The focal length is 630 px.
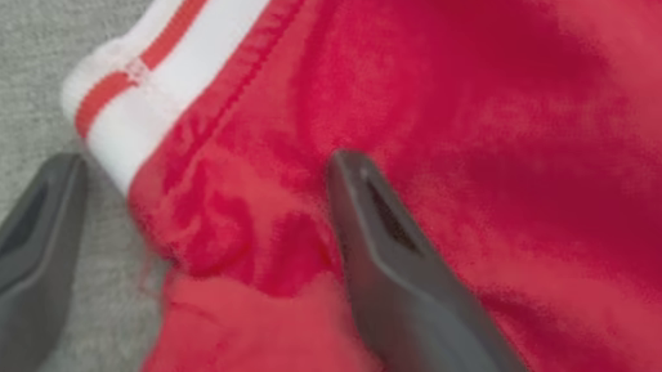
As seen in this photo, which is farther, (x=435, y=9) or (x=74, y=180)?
(x=435, y=9)

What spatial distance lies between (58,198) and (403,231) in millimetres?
49

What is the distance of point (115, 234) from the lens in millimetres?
95

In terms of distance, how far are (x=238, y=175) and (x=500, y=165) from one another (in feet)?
0.13

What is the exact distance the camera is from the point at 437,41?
0.380 feet

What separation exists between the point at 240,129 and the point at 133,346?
0.04m

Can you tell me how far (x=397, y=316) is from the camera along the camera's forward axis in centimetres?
8.1

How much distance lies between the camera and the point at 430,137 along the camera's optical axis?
0.351 ft

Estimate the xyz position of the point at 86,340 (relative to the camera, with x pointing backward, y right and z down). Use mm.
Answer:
(-86, -34, 22)

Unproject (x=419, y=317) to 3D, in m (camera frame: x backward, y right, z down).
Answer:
(-0.078, 0.010, 0.015)

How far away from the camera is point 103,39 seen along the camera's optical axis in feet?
0.36

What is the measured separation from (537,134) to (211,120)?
0.166ft

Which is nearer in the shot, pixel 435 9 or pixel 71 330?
pixel 71 330

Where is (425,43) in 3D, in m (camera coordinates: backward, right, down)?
(-0.116, 0.017, -0.026)

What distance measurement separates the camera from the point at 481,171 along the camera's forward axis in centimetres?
10.3

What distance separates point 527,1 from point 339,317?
0.06 metres

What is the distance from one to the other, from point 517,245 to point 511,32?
37 mm

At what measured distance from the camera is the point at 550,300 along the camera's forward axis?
0.308 feet

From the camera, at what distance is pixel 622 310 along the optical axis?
9.5cm

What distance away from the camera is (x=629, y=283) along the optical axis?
0.10 m
